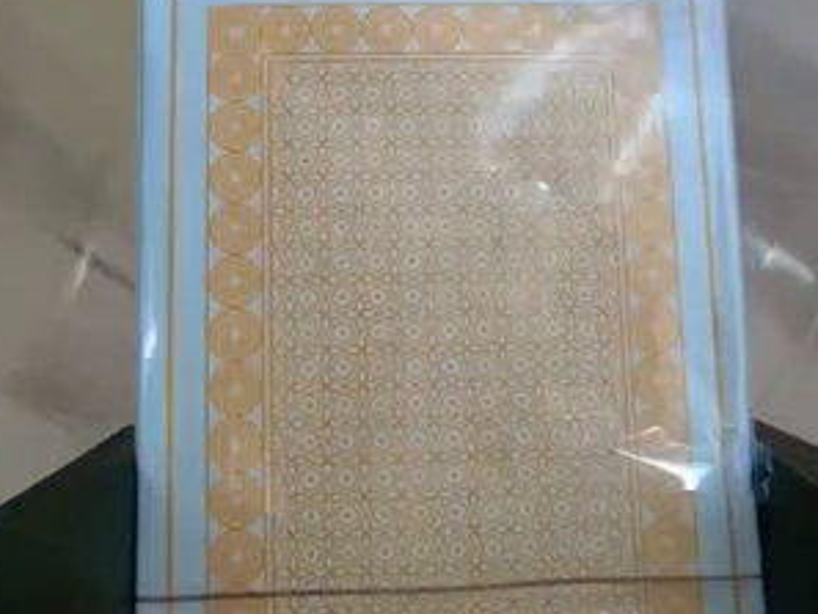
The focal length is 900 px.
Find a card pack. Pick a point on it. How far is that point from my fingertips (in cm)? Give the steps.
Where the fingertips would meet: at (460, 473), depth ≈ 10.9 cm
Card pack: at (442, 340), depth ≈ 9.2 cm
Forward = object depth − fingertip depth = 9.2 − 10.9 = -1.7 cm
Right of the fingertips ≈ -0.4 cm
Down from the fingertips ≈ -1.6 cm
Total distance = √(forward² + right² + down²) = √((-1.7)² + (-0.4)² + (-1.6)²) = 2.4 cm
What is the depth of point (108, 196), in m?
0.235
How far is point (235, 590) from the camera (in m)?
0.088
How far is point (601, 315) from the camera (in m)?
0.093
